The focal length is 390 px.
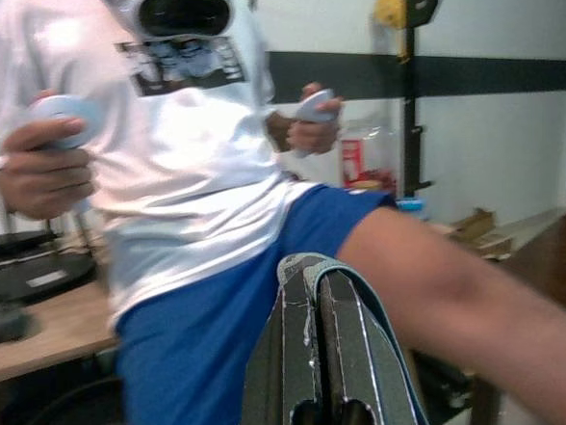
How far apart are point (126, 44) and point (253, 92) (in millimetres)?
211

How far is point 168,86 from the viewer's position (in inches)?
21.45

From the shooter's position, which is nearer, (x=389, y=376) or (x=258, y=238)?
(x=389, y=376)

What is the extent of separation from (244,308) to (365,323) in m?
0.409

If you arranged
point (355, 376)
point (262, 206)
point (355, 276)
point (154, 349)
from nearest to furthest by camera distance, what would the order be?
point (355, 376)
point (355, 276)
point (154, 349)
point (262, 206)

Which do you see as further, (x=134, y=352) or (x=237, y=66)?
(x=237, y=66)

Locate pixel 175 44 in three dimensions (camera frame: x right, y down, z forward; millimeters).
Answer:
(-155, -242, 562)

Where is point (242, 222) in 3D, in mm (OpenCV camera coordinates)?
(-55, 13, 524)

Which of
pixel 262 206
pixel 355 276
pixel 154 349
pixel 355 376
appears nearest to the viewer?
pixel 355 376

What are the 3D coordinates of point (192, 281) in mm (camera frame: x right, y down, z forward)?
(-114, 87, 486)

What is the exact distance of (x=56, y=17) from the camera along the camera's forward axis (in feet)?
1.697

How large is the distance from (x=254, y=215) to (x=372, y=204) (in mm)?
158

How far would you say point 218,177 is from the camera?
53.6cm

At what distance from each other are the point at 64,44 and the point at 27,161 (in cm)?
25.2

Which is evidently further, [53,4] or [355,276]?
[53,4]

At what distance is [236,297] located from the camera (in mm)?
478

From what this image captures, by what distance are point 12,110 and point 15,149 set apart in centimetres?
27.1

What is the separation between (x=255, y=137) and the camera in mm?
620

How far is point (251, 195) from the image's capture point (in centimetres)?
55.1

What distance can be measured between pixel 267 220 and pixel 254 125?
0.178 metres

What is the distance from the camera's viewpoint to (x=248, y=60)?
2.124ft

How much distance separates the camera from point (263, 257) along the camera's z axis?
1.691 ft

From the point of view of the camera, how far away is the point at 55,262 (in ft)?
2.688
